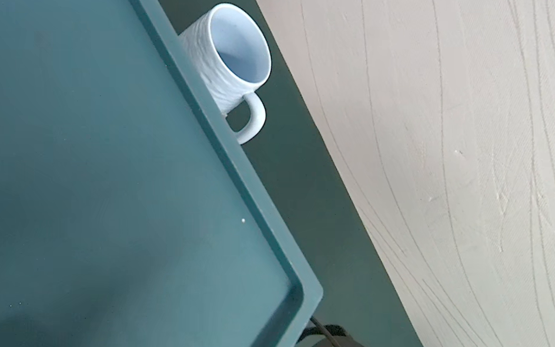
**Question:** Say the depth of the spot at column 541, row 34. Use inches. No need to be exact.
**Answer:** That's 20 inches.

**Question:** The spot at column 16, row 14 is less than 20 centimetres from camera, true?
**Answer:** yes

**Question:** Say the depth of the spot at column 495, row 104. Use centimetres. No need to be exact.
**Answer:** About 55 centimetres from the camera.

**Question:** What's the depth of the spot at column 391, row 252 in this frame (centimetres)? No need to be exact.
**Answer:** About 69 centimetres from the camera.

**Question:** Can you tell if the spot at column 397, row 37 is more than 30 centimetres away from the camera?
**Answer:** yes

